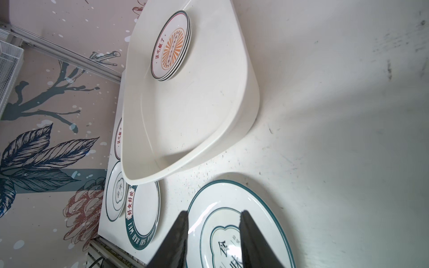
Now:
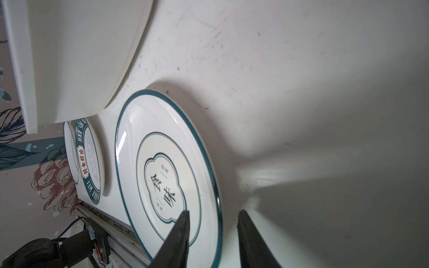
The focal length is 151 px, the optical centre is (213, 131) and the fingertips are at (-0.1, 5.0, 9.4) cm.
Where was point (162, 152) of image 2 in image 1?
[235, 225]
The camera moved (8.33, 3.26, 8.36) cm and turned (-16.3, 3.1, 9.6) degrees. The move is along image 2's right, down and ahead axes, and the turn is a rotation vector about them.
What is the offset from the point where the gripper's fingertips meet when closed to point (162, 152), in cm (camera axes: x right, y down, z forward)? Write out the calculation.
Same point in image 1: (235, 225)
Lens distortion: small
Corrected for the turn = (235, 225) rotated by (16.3, -3.1, -9.6) degrees = (235, 169)
Parallax in x = 235 - 162 = 73 px
Pixels from centre = 235 - 213 = 22 px
Depth = (focal length · move right - pixels from centre · move ahead) / parallax = (151 · 8.33 - 22 · 8.36) / 73 = (1257.83 - 183.92) / 73 = 1073.91 / 73 = 14.7 cm
Right of the camera ≈ -5.0 cm
Down from the camera ≈ 1.9 cm
From the fingertips = (right, down, depth) - fingertips = (-5.0, 1.9, 14.7) - (-0.1, 5.0, 9.4) = (-4.9, -3.1, 5.3) cm
Between the fingers? no
